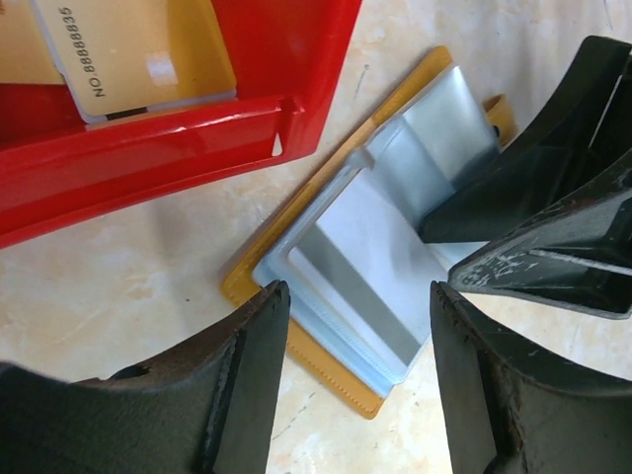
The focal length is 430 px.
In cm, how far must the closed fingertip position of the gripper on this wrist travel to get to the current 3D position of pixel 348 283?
3.2

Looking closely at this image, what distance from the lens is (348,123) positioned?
0.191 m

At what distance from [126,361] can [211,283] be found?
0.039 m

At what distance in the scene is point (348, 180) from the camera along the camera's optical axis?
0.184 m

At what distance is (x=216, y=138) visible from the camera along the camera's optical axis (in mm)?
126

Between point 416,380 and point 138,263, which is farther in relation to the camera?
point 416,380

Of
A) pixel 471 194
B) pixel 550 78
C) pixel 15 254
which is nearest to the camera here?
pixel 15 254

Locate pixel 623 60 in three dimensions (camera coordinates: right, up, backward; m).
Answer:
(0.135, 0.077, -0.173)

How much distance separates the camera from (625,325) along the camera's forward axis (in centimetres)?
33.3

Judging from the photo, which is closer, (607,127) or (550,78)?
(607,127)

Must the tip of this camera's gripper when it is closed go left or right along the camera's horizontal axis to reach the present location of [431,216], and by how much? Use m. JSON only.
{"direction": "right", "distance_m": 0.041}

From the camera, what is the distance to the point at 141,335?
0.158 m

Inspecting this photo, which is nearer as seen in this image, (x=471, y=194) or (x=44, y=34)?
(x=44, y=34)

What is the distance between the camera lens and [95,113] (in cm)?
13.5

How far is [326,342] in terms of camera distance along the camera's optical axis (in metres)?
0.184

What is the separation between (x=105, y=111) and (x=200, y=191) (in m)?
0.041

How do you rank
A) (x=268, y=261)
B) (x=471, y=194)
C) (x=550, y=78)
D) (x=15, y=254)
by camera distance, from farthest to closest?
(x=550, y=78)
(x=471, y=194)
(x=268, y=261)
(x=15, y=254)

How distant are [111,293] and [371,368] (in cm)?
11.1

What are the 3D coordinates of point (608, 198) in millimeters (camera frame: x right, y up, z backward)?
(108, 14, -146)

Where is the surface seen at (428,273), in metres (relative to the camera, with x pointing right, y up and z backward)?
(0.055, -0.018, -0.205)

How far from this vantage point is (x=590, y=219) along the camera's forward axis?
15.8cm

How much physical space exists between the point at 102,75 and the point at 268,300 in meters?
0.086

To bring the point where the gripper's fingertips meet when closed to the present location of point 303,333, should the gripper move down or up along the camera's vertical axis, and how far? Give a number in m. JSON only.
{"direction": "down", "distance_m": 0.022}

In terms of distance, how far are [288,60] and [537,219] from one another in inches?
4.36

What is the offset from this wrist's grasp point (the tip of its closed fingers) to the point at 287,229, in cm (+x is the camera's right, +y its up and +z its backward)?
(-2.6, 2.2, -2.9)

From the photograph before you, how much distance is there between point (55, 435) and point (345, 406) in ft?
0.579

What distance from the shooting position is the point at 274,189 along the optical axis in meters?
0.177
